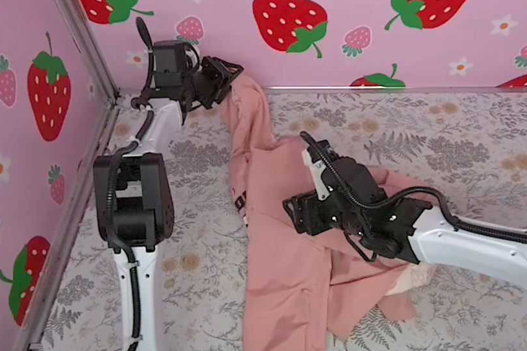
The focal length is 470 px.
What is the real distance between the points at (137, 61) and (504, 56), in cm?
93.8
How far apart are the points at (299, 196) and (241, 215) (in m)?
0.26
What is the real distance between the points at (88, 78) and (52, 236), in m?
0.40
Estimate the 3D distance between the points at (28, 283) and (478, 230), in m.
0.87
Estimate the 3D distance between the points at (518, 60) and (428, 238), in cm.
79.7
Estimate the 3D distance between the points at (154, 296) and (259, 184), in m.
0.37
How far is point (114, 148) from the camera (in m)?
1.13
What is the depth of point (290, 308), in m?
0.87
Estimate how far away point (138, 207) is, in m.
0.66
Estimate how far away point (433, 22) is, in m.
1.11
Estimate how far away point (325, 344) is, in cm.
82.7
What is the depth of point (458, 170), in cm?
108.9
